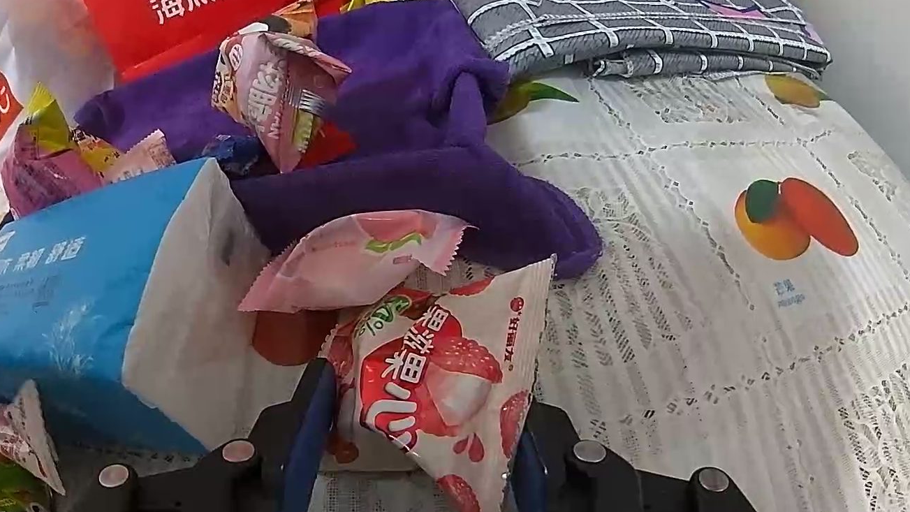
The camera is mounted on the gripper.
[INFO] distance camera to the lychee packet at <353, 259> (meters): 0.124
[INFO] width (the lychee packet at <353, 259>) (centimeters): 2.7
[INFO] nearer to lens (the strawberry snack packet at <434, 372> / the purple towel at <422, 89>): strawberry snack packet
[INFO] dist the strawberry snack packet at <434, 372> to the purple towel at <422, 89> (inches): 7.1
